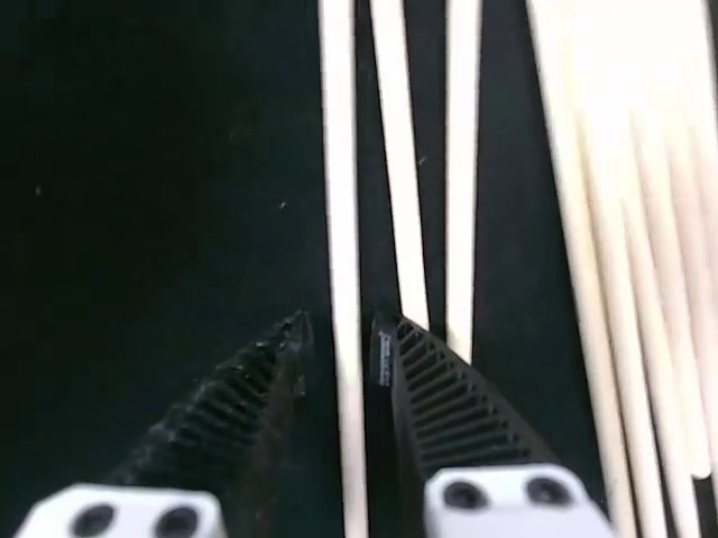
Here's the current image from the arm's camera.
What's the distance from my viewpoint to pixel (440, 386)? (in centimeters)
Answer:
The camera is 10.1 cm from pixel (440, 386).
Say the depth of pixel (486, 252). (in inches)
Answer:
Close to 4.6 in.
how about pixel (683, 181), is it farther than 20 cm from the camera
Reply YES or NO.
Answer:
NO
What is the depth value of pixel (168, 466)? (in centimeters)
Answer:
Depth: 8.3 cm.
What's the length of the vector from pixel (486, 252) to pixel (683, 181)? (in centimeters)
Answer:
My estimate is 4.5 cm.
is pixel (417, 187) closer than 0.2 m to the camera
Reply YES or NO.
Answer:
YES
